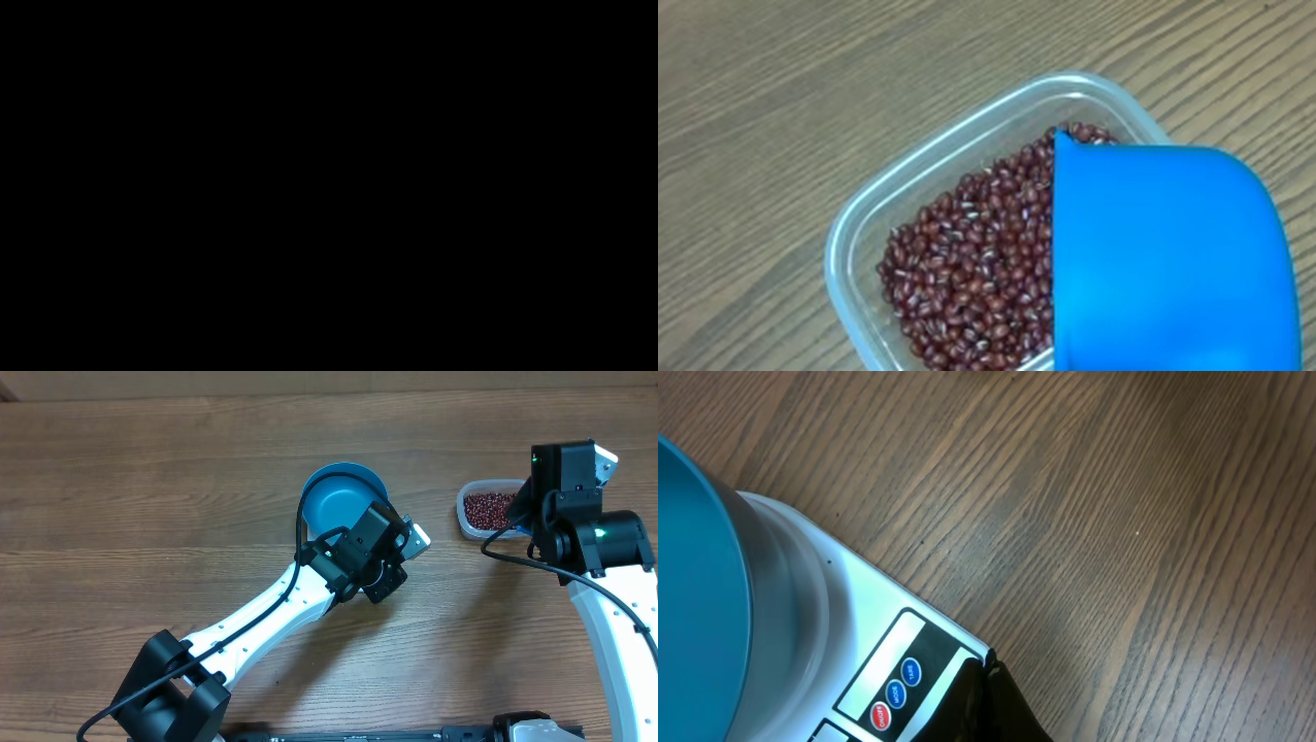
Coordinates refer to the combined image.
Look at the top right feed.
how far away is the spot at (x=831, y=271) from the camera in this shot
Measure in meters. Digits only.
0.304
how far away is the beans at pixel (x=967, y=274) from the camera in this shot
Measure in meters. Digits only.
0.319
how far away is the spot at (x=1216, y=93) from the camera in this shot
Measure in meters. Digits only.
0.372
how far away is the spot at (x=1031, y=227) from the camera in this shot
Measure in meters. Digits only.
0.319
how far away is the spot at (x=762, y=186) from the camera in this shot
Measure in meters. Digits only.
0.407
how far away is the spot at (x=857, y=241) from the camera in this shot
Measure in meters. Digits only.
0.315
